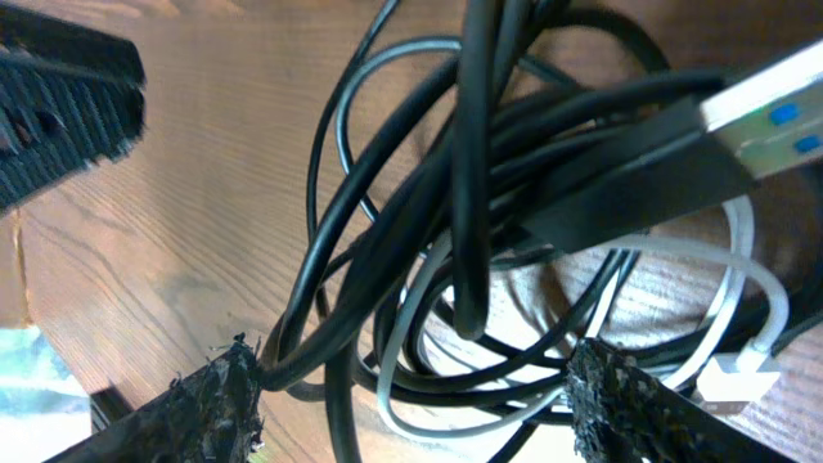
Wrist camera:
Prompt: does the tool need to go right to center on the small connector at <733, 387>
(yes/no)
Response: Yes

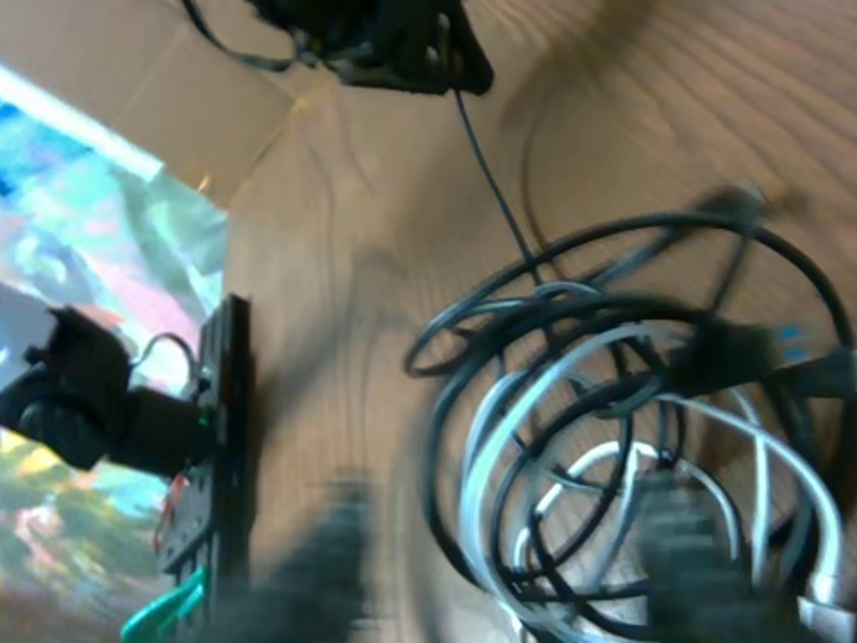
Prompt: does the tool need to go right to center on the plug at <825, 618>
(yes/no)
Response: Yes

